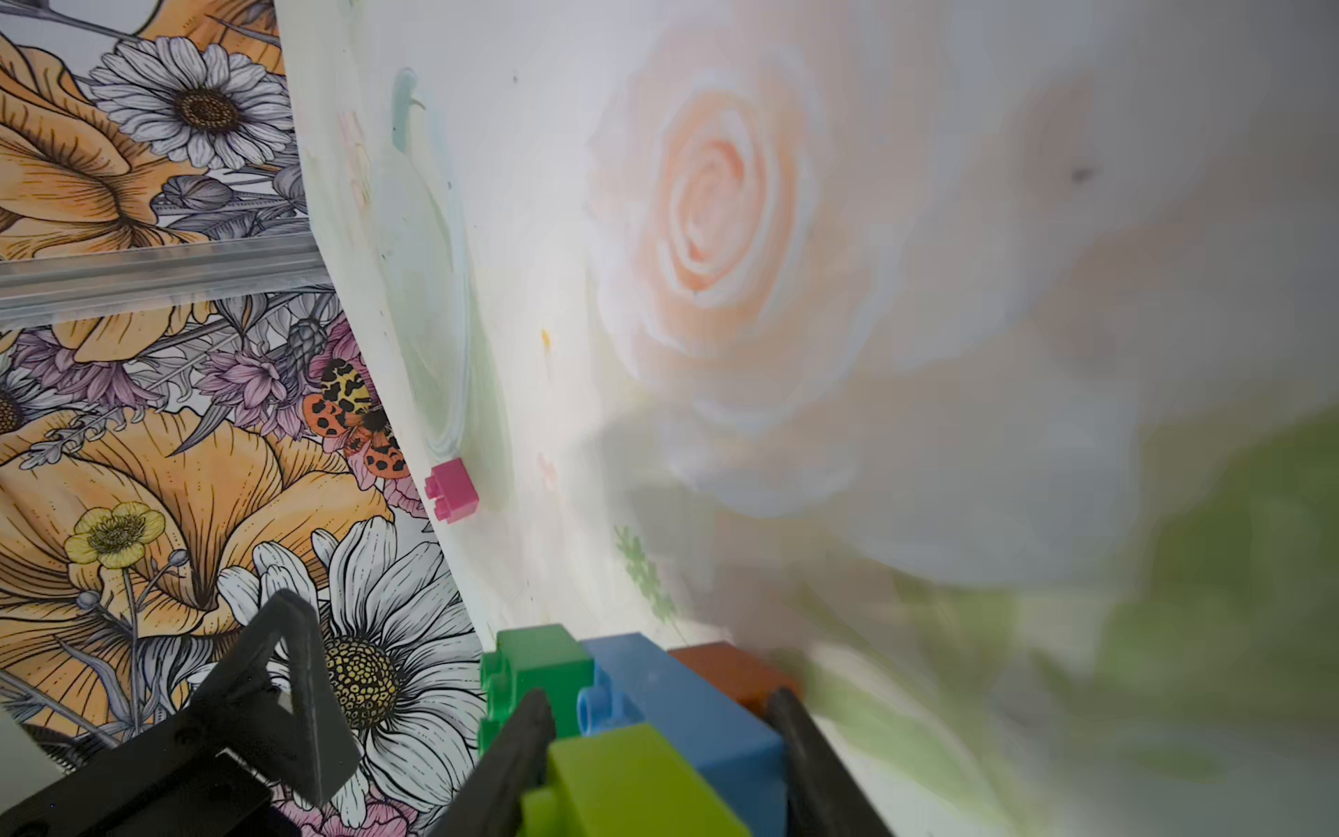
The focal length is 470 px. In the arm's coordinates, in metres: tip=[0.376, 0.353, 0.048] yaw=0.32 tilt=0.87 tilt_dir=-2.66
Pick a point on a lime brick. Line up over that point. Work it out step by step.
Lime brick: pixel (622, 784)
Going straight down, the gripper lands at: (664, 701)
Gap right in the picture ≈ 0.013 m, after correcting for the viewing angle (in raw pixels, the point is left of the landing spot)
Gap up in the picture ≈ 0.022 m, after correcting for the viewing angle (in raw pixels, the point is below the landing spot)
Picture right, in the arm's axes = (cos(yaw), sin(yaw)) = (cos(0.32), sin(0.32)) = (0.949, 0.315)
Picture up, in the arm's axes = (-sin(yaw), cos(yaw)) = (-0.315, 0.949)
Move = gap right × picture right + gap up × picture up = 0.013 × (0.949, 0.315) + 0.022 × (-0.315, 0.949) = (0.005, 0.025) m
New position = tip + move = (0.376, 0.353) + (0.005, 0.025) = (0.381, 0.378) m
Length of the move = √(0.005² + 0.025²) = 0.025 m
Lined up already (within 0.02 m)? 0.025 ≥ 0.02, so no
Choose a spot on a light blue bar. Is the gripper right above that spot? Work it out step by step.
Light blue bar: pixel (690, 703)
Going straight down, the gripper lands at: (664, 701)
Gap right in the picture ≈ 0.005 m
Gap up in the picture ≈ 0.007 m
Picture right, in the arm's axes = (cos(yaw), sin(yaw)) = (cos(0.32), sin(0.32)) = (0.949, 0.315)
Picture up, in the arm's axes = (-sin(yaw), cos(yaw)) = (-0.315, 0.949)
Move = gap right × picture right + gap up × picture up = 0.005 × (0.949, 0.315) + 0.007 × (-0.315, 0.949) = (0.003, 0.008) m
New position = tip + move = (0.376, 0.353) + (0.003, 0.008) = (0.379, 0.361) m
Length of the move = √(0.003² + 0.008²) = 0.009 m
Lined up (within 0.02 m)? 0.009 < 0.02, so yes
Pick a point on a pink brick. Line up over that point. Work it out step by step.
Pink brick: pixel (449, 489)
Going straight down, the gripper lands at: (664, 701)
Gap right in the picture ≈ -0.234 m
Gap up in the picture ≈ -0.104 m, after correcting for the viewing angle (in raw pixels, the point is above the landing spot)
Picture right, in the arm's axes = (cos(yaw), sin(yaw)) = (cos(0.32), sin(0.32)) = (0.949, 0.315)
Picture up, in the arm's axes = (-sin(yaw), cos(yaw)) = (-0.315, 0.949)
Move = gap right × picture right + gap up × picture up = -0.234 × (0.949, 0.315) + (-0.104) × (-0.315, 0.949) = (-0.189, -0.172) m
New position = tip + move = (0.376, 0.353) + (-0.189, -0.172) = (0.187, 0.181) m
Length of the move = √((-0.189)² + (-0.172)²) = 0.256 m
Lined up already (within 0.02 m)? 0.256 ≥ 0.02, so no
